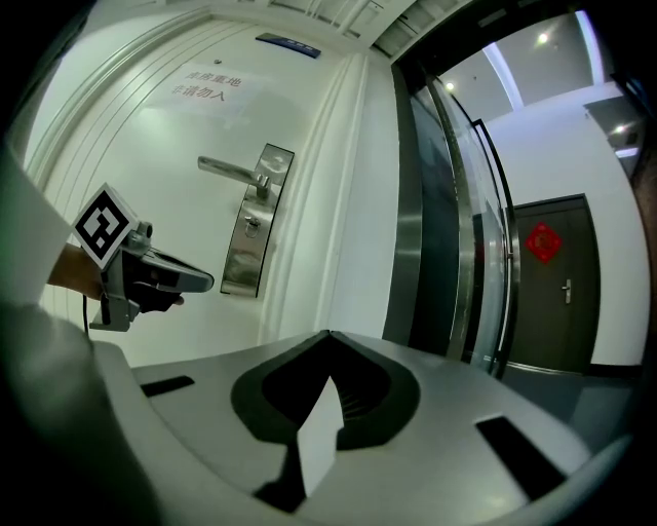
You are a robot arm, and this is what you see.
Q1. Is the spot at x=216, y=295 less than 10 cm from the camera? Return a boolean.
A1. False

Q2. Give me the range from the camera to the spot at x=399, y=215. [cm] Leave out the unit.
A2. 40.0

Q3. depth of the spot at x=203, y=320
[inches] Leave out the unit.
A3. 9.1

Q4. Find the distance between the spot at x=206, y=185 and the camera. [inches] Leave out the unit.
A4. 9.6

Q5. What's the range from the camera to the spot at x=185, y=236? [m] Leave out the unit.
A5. 0.226

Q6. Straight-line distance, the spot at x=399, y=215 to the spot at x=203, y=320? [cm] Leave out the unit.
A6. 51.7

